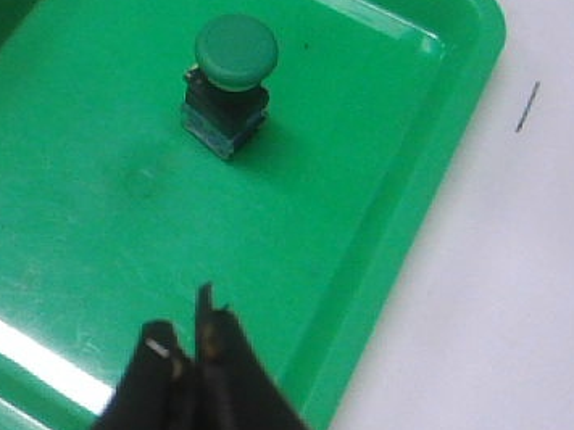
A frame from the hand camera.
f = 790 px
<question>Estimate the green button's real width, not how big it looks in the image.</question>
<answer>3.7 centimetres</answer>
